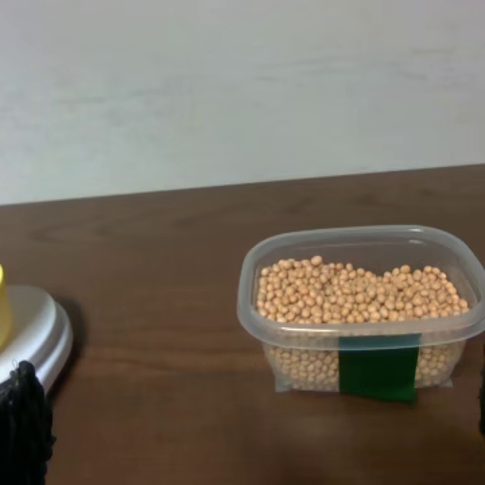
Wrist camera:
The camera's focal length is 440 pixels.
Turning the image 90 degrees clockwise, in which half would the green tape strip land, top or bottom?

Bottom.

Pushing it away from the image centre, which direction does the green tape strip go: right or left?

Right.

